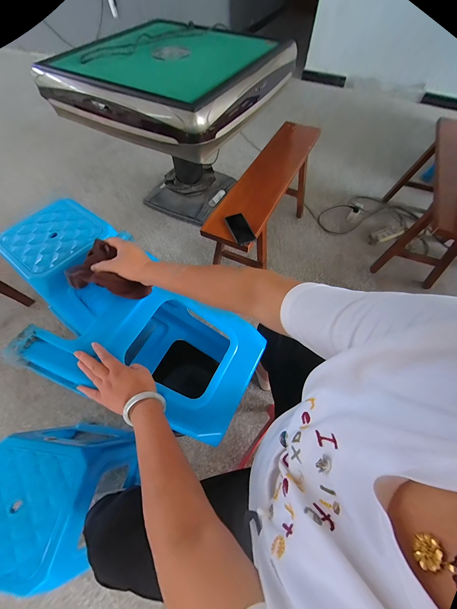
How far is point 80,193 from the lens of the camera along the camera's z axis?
5.688 ft

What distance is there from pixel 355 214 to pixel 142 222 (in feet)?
4.685

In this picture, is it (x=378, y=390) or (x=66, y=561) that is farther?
(x=66, y=561)

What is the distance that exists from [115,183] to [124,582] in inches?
83.46

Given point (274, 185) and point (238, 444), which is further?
point (274, 185)

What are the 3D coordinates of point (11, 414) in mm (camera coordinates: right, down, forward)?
(-962, 487, 1069)

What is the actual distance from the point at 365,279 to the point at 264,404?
941 millimetres

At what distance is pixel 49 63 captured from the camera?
1121 mm

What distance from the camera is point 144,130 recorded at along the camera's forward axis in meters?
1.055

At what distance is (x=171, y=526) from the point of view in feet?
0.902

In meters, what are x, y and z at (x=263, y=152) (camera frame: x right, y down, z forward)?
(0.178, -0.781, 1.243)

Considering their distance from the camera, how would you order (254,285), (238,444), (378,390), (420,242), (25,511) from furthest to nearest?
(420,242)
(238,444)
(25,511)
(254,285)
(378,390)

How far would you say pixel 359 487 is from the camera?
21.1 centimetres

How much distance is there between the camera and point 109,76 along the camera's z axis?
1.142 m

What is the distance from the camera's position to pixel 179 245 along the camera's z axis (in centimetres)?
152.9

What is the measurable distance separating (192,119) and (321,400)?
3.386ft

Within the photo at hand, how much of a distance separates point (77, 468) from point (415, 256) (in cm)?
157.7

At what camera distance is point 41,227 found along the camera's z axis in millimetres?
735

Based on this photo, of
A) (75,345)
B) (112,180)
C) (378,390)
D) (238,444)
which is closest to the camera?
(378,390)

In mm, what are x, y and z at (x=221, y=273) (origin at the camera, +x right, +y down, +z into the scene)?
(-12, -50, 389)

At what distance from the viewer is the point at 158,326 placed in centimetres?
86.2

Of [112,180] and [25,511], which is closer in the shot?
[25,511]

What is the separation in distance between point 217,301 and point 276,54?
4.784 feet
